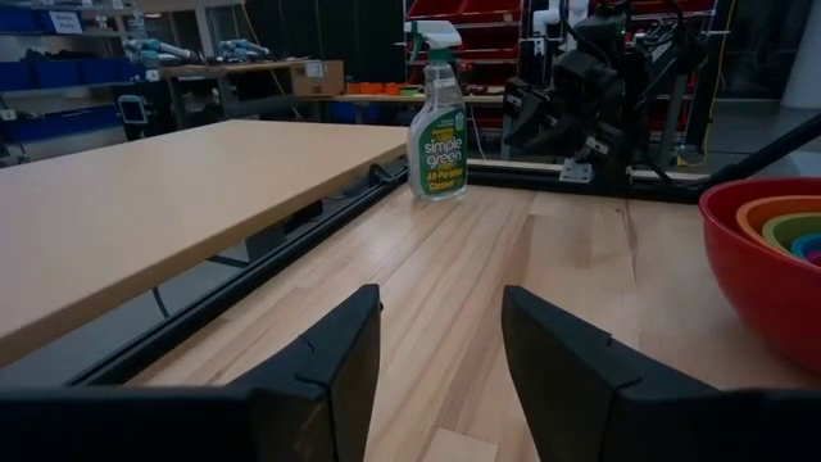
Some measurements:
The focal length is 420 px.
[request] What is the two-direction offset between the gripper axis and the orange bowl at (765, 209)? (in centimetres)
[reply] Move 31.0 centimetres to the right and 5.1 centimetres down.
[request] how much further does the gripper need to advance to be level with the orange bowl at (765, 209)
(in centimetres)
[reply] I'd say 26.6 centimetres.
